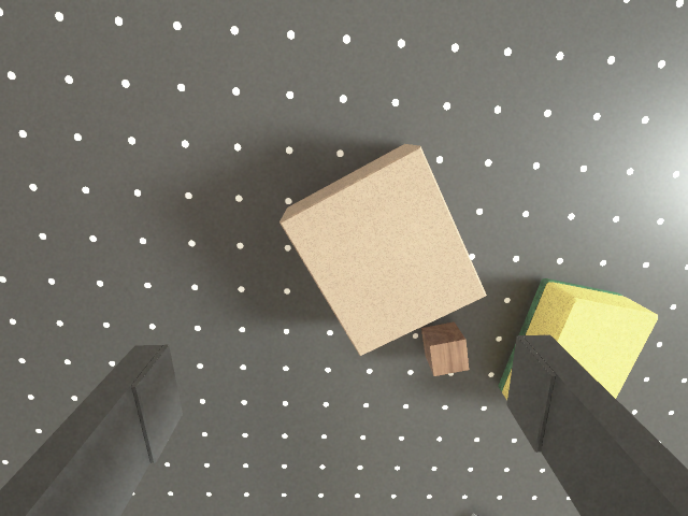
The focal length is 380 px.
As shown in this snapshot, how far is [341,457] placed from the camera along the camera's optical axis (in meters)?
0.31

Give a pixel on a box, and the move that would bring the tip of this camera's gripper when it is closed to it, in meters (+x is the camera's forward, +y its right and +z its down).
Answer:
[384, 248], offset (0.103, 0.022, -0.039)

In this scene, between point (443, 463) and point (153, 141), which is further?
point (443, 463)

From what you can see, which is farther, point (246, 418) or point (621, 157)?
point (246, 418)

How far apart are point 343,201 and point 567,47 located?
0.532 ft

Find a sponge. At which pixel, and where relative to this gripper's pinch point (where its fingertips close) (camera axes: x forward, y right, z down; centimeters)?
[588, 329], offset (13.2, 15.5, 1.2)

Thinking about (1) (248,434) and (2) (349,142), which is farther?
(1) (248,434)

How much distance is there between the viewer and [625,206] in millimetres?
253

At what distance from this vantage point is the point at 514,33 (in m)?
0.22

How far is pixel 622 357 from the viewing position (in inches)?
9.72

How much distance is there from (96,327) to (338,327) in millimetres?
171

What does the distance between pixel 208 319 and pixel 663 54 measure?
1.094 feet

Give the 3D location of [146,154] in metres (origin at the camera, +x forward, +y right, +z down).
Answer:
(0.230, -0.121, -0.064)

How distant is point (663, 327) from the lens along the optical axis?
11.16 inches

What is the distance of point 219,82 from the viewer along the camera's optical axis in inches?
8.64

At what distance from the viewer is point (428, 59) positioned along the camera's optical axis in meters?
0.22

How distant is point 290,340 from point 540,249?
0.613 ft

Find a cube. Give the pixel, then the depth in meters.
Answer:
[445,348], 0.254 meters

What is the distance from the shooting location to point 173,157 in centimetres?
23.2

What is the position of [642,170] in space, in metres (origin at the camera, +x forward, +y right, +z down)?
(0.245, 0.194, -0.057)
